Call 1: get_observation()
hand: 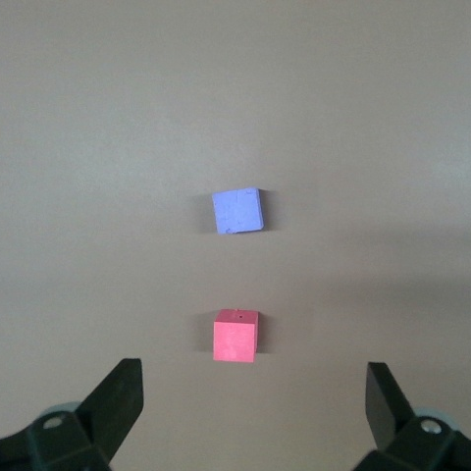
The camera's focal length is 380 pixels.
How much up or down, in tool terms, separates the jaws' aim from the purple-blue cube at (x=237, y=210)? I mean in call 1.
up 2.8 inches

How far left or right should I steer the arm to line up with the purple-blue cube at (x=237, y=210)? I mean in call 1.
left 1.9 inches

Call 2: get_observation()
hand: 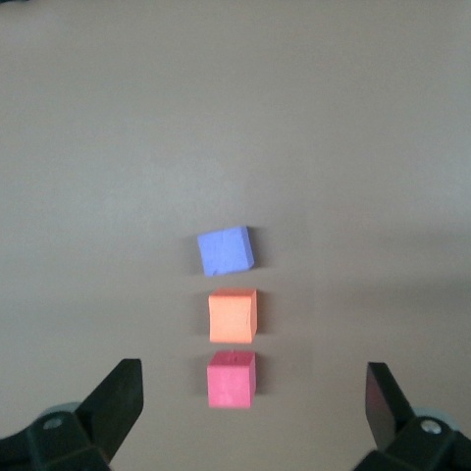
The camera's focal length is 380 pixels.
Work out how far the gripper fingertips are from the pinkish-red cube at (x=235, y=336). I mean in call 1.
15.7 inches

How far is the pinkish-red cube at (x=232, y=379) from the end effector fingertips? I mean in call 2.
15.5 inches

